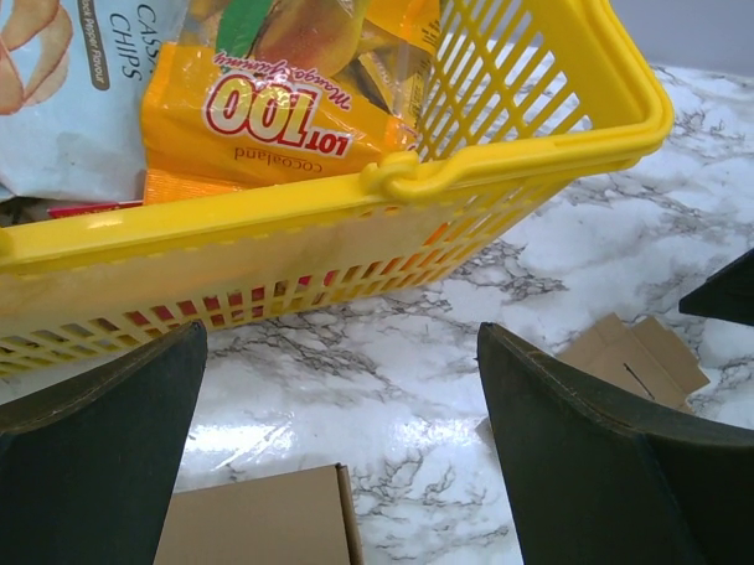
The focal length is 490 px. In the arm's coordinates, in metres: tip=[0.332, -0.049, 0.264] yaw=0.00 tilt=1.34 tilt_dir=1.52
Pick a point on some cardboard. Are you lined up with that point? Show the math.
Cardboard: pixel (643, 359)
Where the gripper would land if it went straight down: (293, 440)
Gap right in the image ~ 0.317 m
Gap up in the image ~ 0.075 m
Image right, in the arm's axes = (cos(yaw), sin(yaw)) = (cos(0.00), sin(0.00)) = (1.000, 0.000)
Image up, in the arm's axes = (-sin(yaw), cos(yaw)) = (0.000, 1.000)
Move = gap right * image right + gap up * image up = 0.317 * (1.000, 0.000) + 0.075 * (0.000, 1.000) = (0.317, 0.075) m
New position = tip + move = (0.332, -0.049) + (0.317, 0.075) = (0.649, 0.026) m
Length of the move = sqrt(0.317**2 + 0.075**2) = 0.326 m
Lined up (within 0.02 m)? 0.326 >= 0.02, so no
